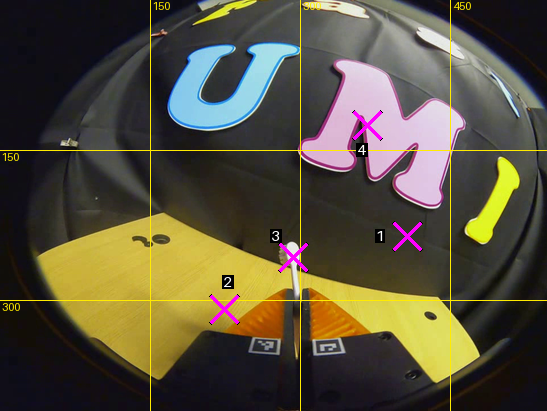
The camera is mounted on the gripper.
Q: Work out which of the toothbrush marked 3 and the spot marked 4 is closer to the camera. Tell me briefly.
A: The toothbrush marked 3.
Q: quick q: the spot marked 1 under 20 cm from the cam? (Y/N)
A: N
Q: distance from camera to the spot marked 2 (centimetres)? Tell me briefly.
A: 28.5 cm from the camera.
